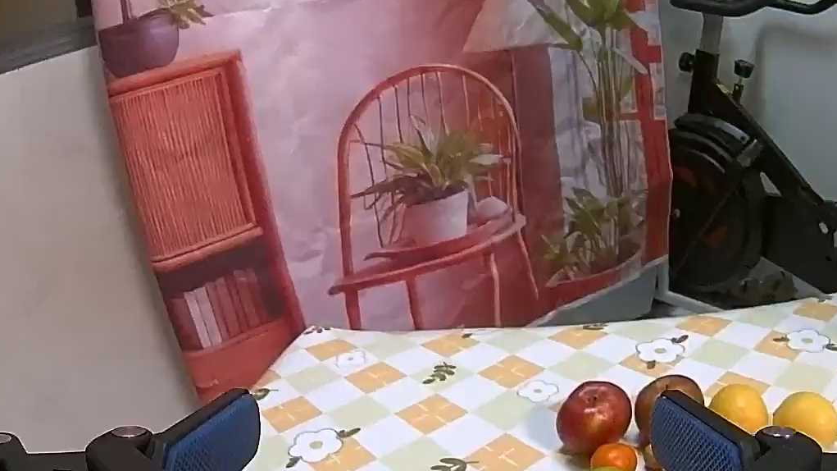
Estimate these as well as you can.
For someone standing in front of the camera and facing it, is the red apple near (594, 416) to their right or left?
Left.
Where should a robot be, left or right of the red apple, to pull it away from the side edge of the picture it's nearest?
Left.
